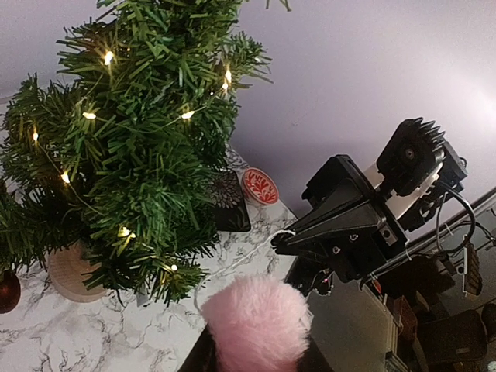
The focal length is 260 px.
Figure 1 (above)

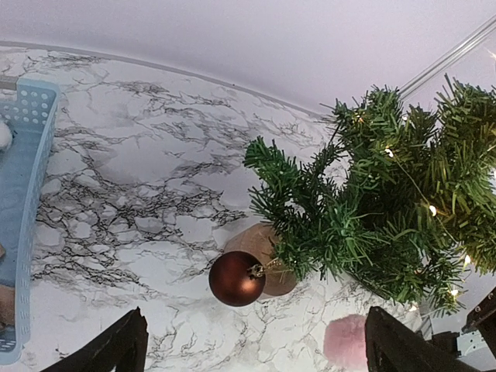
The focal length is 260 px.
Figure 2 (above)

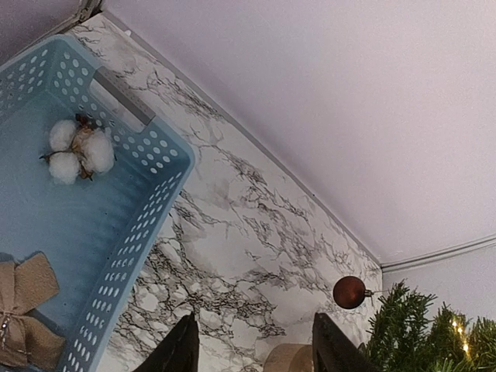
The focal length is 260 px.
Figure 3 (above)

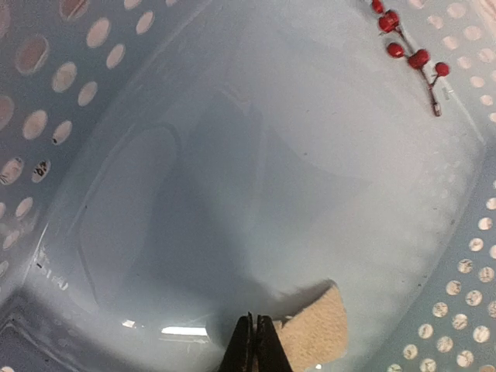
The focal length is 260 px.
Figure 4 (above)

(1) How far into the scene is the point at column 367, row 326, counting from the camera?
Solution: 5.0 in
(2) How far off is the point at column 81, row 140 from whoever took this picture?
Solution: 3.3 in
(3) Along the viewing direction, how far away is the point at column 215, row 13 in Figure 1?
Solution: 4.2 in
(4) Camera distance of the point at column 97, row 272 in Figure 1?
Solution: 5.9 in
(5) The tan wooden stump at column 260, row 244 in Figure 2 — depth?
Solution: 14.0 in
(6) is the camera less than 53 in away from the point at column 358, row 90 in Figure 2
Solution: Yes
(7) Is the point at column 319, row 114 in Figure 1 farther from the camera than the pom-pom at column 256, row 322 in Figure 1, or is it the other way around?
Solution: The point at column 319, row 114 in Figure 1
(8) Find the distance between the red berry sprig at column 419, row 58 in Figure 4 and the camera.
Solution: 3.9 in
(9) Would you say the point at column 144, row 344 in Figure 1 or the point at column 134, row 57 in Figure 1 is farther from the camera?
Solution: The point at column 144, row 344 in Figure 1
